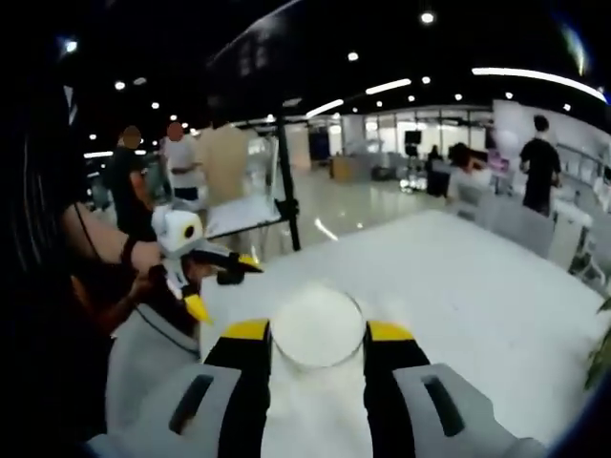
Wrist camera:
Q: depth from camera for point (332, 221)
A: 324.7 cm.
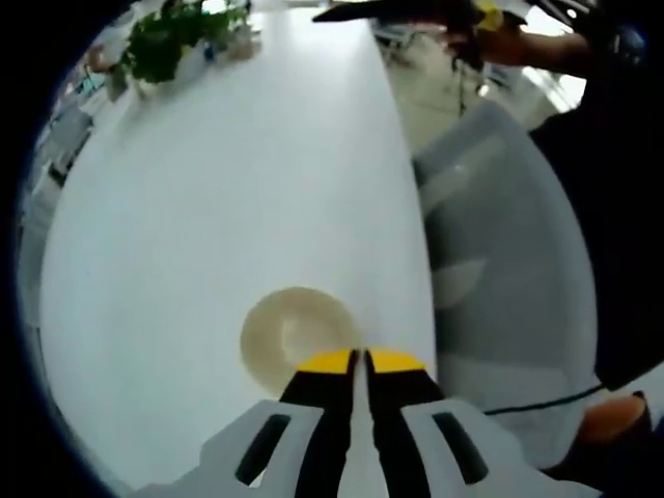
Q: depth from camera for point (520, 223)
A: 20.6 cm.
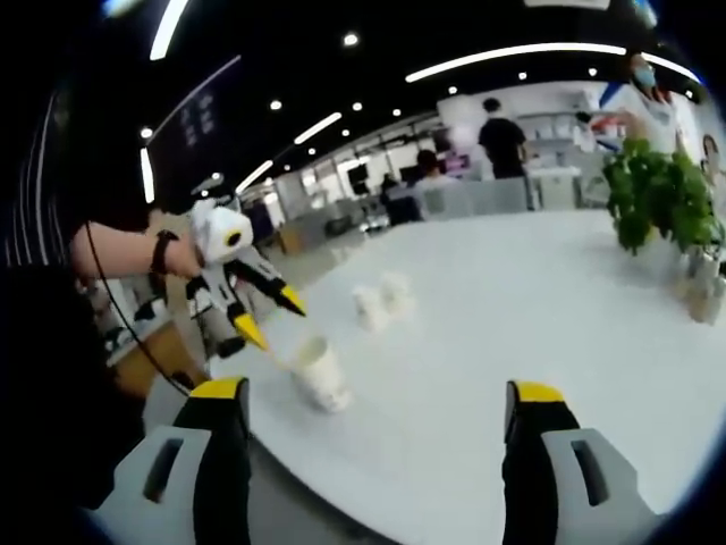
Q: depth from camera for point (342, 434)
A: 27.8 cm.
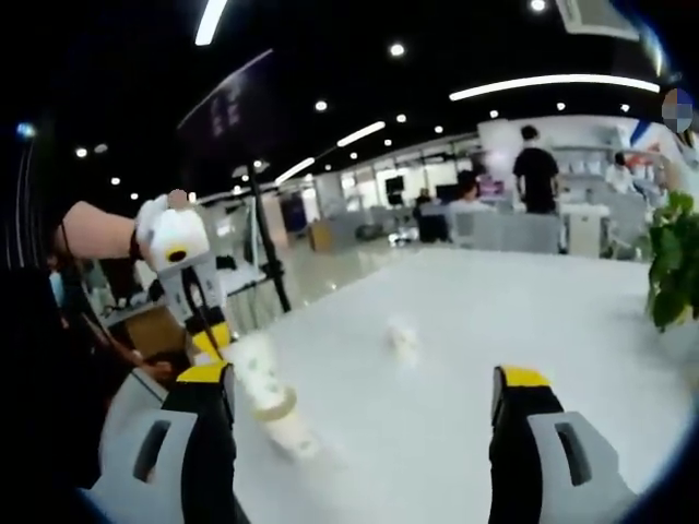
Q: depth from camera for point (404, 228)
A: 543.3 cm.
